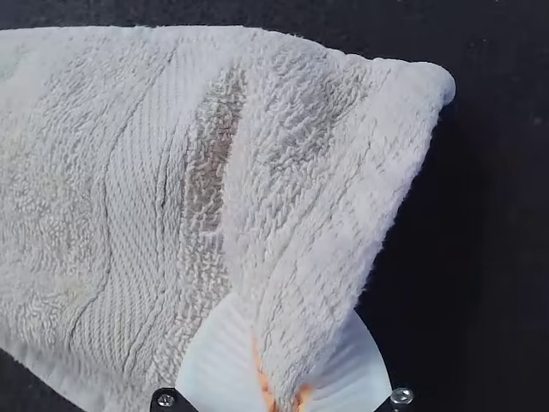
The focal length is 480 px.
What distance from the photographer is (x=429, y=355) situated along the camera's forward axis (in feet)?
0.359

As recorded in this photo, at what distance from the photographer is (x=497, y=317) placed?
0.107 meters

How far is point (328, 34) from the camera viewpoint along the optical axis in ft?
0.425

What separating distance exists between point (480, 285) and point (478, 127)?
0.042 metres

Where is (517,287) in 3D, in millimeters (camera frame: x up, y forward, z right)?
(-18, 107, 61)

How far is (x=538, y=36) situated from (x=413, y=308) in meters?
0.092

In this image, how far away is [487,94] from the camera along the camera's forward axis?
4.58 inches

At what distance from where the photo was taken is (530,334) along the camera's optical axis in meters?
0.104

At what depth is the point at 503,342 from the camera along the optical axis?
0.345ft

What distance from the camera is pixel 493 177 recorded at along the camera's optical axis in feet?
0.370

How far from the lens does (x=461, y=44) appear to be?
0.395ft

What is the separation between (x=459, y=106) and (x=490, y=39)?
27mm

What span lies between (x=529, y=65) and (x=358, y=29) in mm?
54

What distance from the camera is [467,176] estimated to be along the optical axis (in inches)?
4.50

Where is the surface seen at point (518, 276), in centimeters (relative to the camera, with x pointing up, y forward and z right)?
(-1.6, 10.7, 6.1)

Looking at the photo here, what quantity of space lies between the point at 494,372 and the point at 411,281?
0.113 ft

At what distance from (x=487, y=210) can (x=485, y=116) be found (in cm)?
2.6

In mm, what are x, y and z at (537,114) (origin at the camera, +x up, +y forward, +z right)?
(29, 112, 73)
